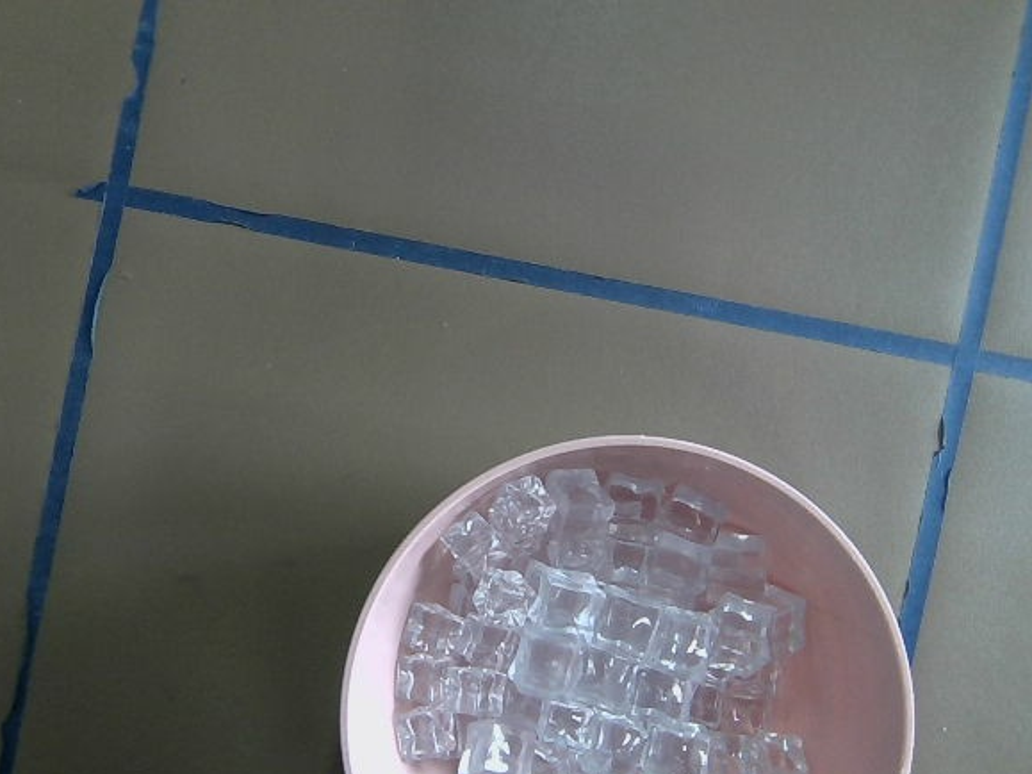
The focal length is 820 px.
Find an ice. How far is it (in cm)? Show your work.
Position in the image: (425, 730)
Edges: (398, 734), (455, 734)
Size in pixels = 455 - 398 = 57 px
Real size ≈ 2.3 cm
Depth = focal length · real size / size in pixels = 820 · 2.3 / 57 = 33.1 cm
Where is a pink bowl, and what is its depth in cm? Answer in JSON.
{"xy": [845, 699], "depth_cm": 32.0}
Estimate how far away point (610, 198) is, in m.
0.383
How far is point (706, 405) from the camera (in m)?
0.384
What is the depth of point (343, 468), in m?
0.388
